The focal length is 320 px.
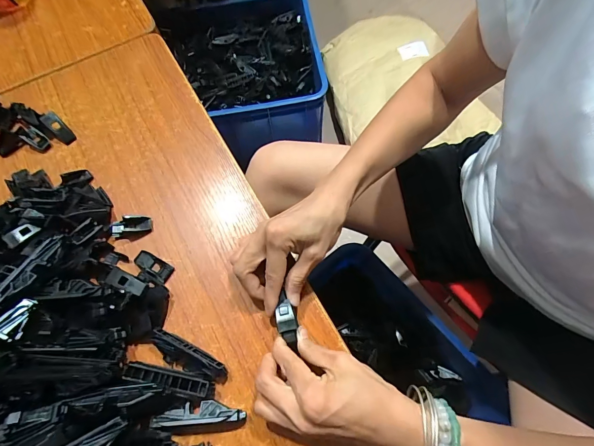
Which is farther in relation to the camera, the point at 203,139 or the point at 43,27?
the point at 43,27

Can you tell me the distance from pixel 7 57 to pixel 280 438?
58.9 centimetres

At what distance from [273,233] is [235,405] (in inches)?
6.25

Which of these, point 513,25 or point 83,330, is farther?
point 83,330

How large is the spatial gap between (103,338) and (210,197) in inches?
6.68

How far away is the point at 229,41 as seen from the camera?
2.980 feet

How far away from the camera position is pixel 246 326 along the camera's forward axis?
313mm

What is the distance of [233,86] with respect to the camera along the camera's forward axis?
0.822 meters

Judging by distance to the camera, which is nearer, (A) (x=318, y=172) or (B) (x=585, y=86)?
(B) (x=585, y=86)

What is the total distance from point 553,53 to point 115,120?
43.9cm

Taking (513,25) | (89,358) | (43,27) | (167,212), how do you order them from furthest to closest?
(43,27), (167,212), (89,358), (513,25)

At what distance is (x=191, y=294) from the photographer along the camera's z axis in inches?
12.80

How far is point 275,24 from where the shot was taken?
92.8 cm

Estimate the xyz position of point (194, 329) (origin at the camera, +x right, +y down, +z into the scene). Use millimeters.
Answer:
(-99, 103, 313)

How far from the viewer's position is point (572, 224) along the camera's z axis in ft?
0.709

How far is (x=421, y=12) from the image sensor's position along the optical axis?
1268 mm

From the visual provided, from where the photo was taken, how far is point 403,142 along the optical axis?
341 millimetres

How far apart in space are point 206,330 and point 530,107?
32.6 cm

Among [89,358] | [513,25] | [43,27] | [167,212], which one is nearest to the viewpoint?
[513,25]

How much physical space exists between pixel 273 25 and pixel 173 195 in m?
0.773

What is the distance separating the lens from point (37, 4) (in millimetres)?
485

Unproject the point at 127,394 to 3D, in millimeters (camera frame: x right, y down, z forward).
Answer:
(-140, 141, 266)

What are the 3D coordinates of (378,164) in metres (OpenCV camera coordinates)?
(0.084, -0.060, 0.332)
